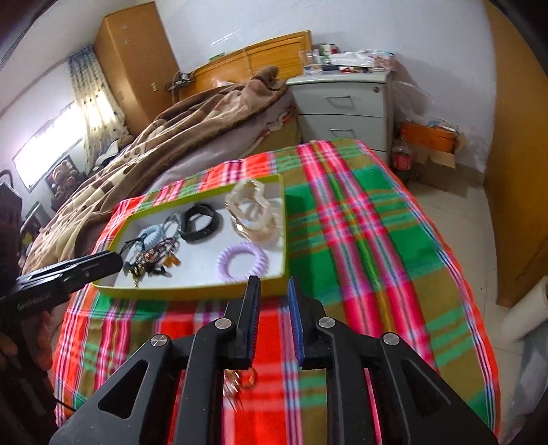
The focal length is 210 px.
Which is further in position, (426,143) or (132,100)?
(132,100)

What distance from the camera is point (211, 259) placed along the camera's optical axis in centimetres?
23.3

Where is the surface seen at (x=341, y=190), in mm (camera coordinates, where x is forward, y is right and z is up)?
(256, 88, 50)

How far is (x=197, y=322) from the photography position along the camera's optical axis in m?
0.181

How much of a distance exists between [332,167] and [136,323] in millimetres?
337

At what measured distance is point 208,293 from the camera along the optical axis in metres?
0.180

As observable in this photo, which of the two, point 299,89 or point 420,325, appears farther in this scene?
point 299,89

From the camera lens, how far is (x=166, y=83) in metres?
1.510

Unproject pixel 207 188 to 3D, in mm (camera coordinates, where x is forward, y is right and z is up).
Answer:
(343, -110, 71)

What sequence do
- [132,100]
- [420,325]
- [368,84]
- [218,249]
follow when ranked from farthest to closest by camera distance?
[132,100] > [368,84] > [218,249] > [420,325]

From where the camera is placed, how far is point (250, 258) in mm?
221

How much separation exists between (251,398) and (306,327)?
0.349ft

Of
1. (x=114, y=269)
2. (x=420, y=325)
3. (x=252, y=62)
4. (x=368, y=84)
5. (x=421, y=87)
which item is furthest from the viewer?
(x=252, y=62)

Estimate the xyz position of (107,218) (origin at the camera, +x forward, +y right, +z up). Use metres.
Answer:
(0.468, -0.473, 0.033)

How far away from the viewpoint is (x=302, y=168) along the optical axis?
31.3cm

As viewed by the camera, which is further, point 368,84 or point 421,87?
point 421,87

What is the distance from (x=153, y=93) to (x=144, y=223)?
1.955m

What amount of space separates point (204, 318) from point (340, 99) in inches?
32.26

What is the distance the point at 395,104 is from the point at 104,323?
1.205 m

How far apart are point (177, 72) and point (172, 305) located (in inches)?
84.51

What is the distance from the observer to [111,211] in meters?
0.483

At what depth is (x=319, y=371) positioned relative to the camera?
129 millimetres

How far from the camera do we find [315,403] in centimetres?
11.2
